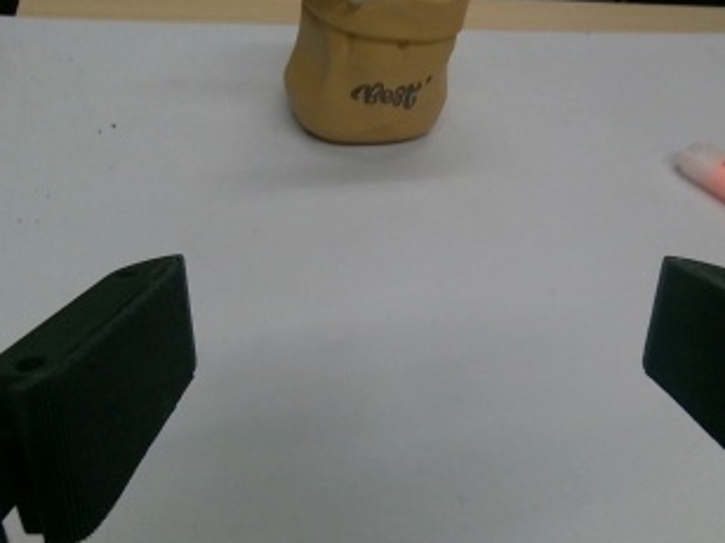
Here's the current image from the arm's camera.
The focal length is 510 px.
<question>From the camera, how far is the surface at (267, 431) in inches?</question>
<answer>6.8 inches</answer>
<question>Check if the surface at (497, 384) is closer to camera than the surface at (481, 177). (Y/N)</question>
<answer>Y</answer>
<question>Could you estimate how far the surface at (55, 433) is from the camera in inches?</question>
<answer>2.4 inches</answer>
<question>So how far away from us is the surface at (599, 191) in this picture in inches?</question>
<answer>10.7 inches</answer>
